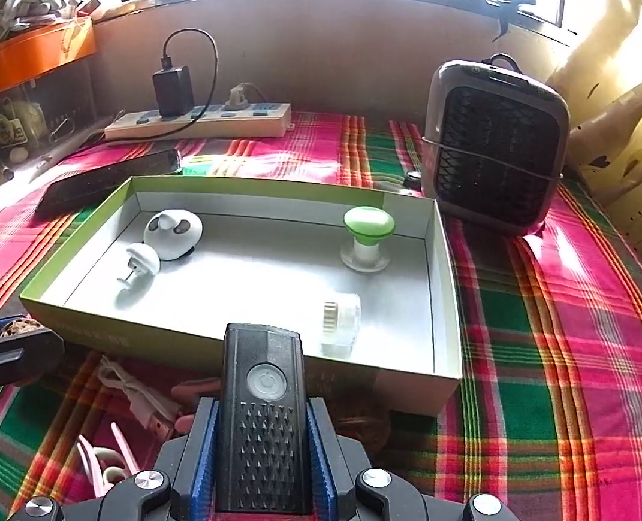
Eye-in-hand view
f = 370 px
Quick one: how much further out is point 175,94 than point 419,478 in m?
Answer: 0.284 metres
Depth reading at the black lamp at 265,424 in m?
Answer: 0.097 metres
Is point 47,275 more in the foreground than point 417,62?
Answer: yes
